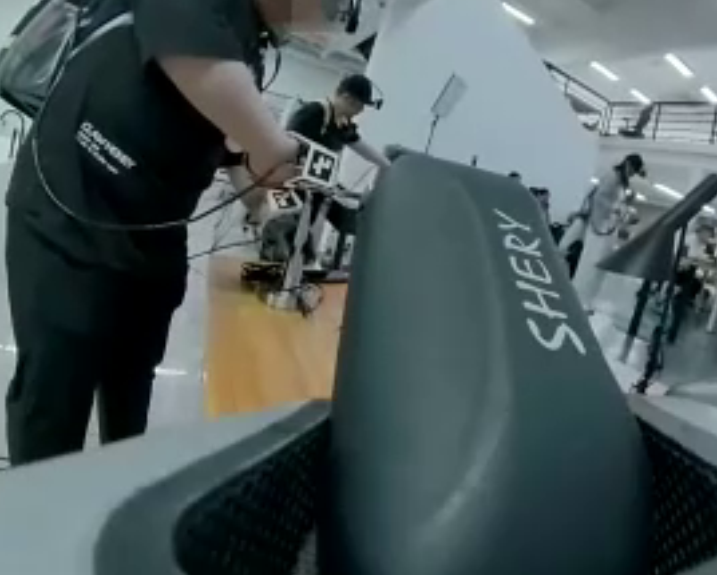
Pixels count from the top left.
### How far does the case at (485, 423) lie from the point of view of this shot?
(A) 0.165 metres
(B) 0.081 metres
B

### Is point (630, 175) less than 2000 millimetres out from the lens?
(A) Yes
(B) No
B

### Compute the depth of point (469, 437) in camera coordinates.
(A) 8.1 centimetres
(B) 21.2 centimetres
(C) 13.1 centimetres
A

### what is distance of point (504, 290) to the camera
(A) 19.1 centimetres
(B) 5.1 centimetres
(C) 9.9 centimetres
C

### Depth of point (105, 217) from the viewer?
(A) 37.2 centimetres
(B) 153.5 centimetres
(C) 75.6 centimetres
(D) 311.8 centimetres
C

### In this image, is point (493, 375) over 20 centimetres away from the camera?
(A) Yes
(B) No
B

